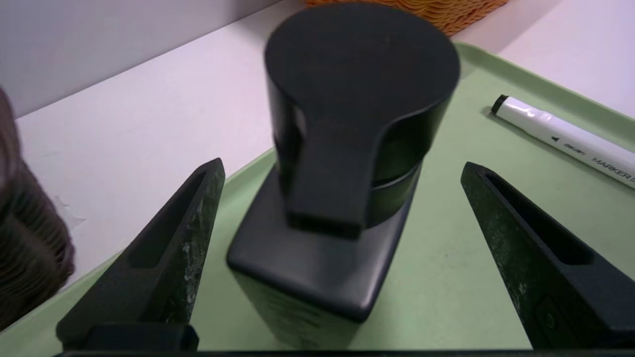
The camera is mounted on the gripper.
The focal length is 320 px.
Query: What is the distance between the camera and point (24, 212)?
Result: Around 120 millimeters.
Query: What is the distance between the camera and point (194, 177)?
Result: Around 105 millimeters.
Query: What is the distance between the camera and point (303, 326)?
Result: Around 84 millimeters.
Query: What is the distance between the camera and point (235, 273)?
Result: Around 67 millimeters.
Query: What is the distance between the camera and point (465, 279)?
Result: Around 166 millimeters.
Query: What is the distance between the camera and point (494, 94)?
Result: Around 252 millimeters.
